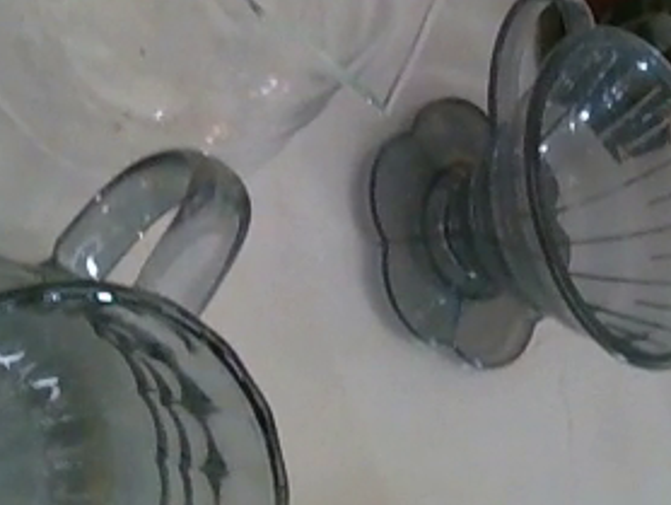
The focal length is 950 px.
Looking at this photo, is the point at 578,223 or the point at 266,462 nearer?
the point at 266,462

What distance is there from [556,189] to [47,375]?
0.187 meters

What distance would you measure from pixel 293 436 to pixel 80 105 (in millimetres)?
115

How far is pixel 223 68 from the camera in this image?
0.293 metres

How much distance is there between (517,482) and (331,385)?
9.1cm

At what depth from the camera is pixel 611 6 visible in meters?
0.392

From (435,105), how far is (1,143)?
5.93 inches

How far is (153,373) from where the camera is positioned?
0.205 meters

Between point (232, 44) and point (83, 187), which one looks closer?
point (83, 187)

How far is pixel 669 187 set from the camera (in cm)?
32.0

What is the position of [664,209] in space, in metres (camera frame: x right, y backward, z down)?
(0.114, -0.322, -0.015)

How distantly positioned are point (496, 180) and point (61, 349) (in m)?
0.129

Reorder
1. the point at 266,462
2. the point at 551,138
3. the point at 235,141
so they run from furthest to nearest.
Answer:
the point at 551,138 → the point at 235,141 → the point at 266,462

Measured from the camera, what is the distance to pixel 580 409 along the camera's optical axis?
378 mm

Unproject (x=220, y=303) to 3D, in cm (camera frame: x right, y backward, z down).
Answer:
(-3.3, -28.4, 1.4)

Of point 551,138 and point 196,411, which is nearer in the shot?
point 196,411

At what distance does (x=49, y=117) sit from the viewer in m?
0.257

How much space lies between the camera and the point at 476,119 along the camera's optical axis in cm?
34.5

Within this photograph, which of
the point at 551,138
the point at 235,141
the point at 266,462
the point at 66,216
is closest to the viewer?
the point at 266,462

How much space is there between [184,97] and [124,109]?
2.0 centimetres

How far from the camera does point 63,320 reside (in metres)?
0.210

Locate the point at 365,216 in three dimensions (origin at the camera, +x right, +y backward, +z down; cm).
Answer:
(1.1, -32.3, -1.3)

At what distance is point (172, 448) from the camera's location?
0.212 m
